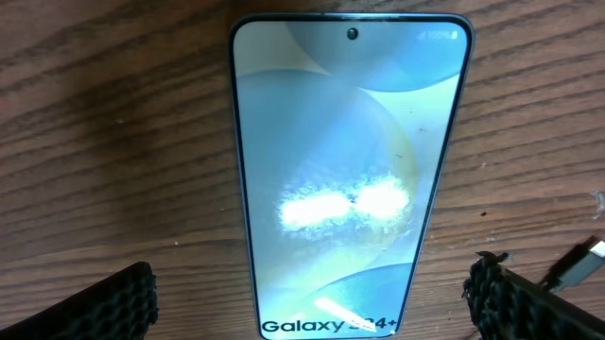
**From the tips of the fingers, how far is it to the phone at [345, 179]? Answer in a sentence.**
Right now, the phone at [345, 179] is 1.6 inches from the gripper tips.

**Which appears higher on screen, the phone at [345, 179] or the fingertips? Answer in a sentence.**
The phone at [345, 179] is higher in the picture.

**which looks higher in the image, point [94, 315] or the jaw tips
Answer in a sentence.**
In the image, the jaw tips appear higher than point [94, 315].

